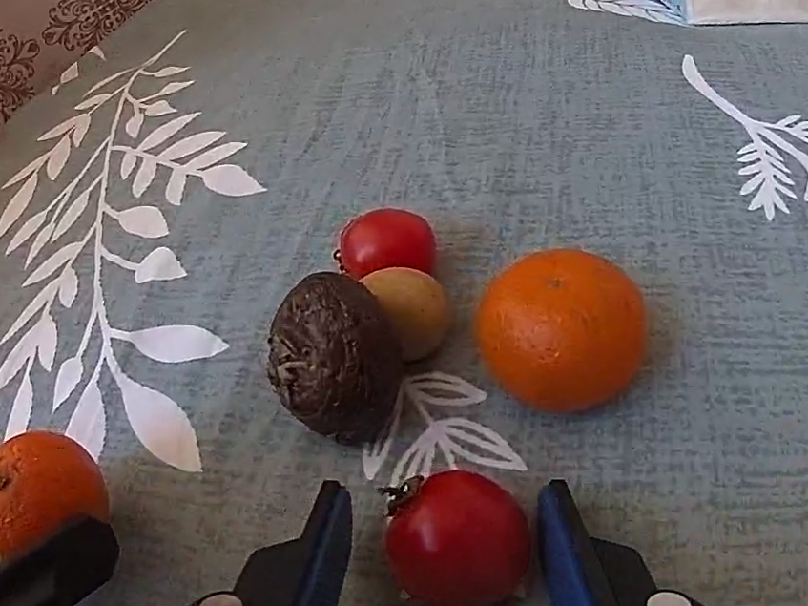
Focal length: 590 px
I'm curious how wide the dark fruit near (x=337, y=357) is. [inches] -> 1.3 inches.
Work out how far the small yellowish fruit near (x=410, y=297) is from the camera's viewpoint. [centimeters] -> 14.6 centimeters.
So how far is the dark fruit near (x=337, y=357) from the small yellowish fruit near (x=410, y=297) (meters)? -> 0.028 meters.
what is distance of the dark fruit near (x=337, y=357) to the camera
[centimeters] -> 12.7 centimeters.
